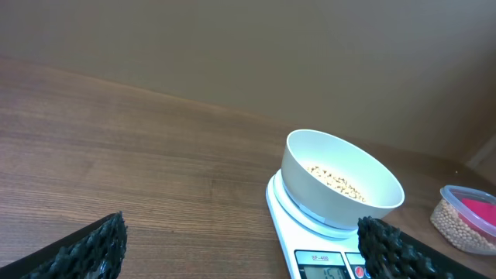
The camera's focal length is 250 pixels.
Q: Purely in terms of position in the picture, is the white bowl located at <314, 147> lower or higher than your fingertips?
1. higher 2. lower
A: 1
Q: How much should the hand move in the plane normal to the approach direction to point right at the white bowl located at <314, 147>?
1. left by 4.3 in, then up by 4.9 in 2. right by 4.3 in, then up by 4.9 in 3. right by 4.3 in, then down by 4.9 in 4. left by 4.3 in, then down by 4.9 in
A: 3
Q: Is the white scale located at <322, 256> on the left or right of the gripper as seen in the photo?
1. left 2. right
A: 2
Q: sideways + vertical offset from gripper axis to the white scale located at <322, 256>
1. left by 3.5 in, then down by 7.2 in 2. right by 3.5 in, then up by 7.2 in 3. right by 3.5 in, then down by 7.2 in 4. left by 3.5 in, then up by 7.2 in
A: 3
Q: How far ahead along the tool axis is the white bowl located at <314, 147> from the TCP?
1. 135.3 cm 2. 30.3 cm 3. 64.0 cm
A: 2
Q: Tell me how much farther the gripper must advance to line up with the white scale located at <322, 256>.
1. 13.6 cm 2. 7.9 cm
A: 1
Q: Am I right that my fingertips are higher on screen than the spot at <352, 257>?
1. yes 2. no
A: 1
